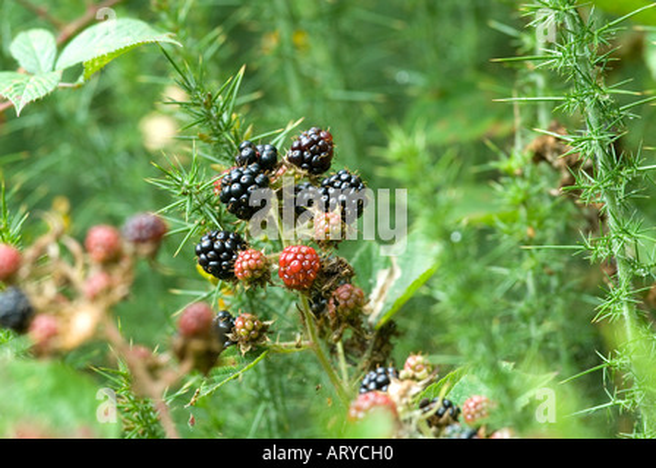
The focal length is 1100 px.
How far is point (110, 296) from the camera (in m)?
0.313
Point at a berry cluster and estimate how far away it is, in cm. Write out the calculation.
Location: (420, 408)
Edge pixels: (359, 386), (511, 432)
Span in pixels = sqrt((511 - 359)^2 + (432 - 386)^2) = 159 px
Real span: about 5.1 cm
Distance from the camera = focal length * real span / span in pixels = 1100 * 5.1 / 159 = 35.3 cm
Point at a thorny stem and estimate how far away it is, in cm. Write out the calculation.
Location: (604, 171)
Edge pixels: (574, 10), (630, 341)
Span in pixels = sqrt((630 - 574)^2 + (341 - 10)^2) = 336 px
Real span: about 12.0 cm
Distance from the camera = focal length * real span / span in pixels = 1100 * 12.0 / 336 = 39.3 cm
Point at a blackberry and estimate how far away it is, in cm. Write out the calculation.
Location: (243, 190)
Edge pixels: (233, 214), (254, 164)
Span in pixels = sqrt((254 - 233)^2 + (214 - 164)^2) = 54 px
Real span: about 1.9 cm
Distance from the camera = focal length * real span / span in pixels = 1100 * 1.9 / 54 = 38.7 cm
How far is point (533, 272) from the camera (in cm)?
50.1
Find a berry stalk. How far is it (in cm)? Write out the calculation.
Location: (321, 350)
Edge pixels: (300, 294), (346, 405)
Span in pixels = sqrt((346 - 300)^2 + (405 - 294)^2) = 120 px
Real span: about 4.4 cm
Distance from the camera = focal length * real span / span in pixels = 1100 * 4.4 / 120 = 40.3 cm
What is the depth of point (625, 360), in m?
0.387
